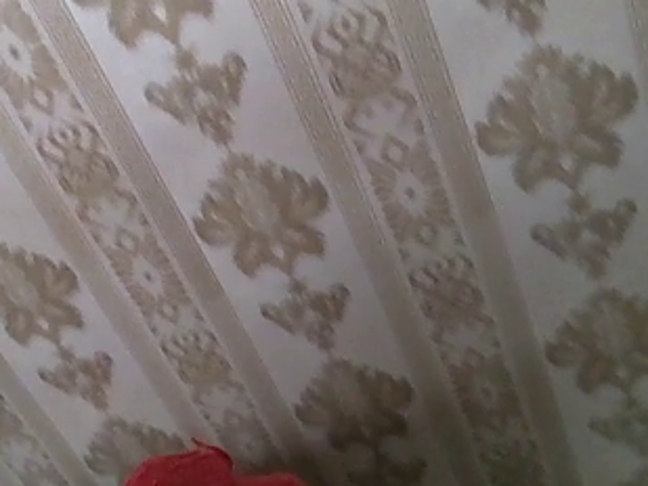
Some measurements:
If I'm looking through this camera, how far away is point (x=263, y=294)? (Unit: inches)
16.8 in.
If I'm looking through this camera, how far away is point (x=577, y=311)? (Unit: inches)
17.1 in.
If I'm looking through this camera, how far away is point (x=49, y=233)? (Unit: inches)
16.0 in.
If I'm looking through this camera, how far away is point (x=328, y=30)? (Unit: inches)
13.7 in.
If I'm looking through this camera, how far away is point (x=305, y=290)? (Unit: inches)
16.8 in.
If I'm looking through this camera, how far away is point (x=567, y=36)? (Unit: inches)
13.9 in.
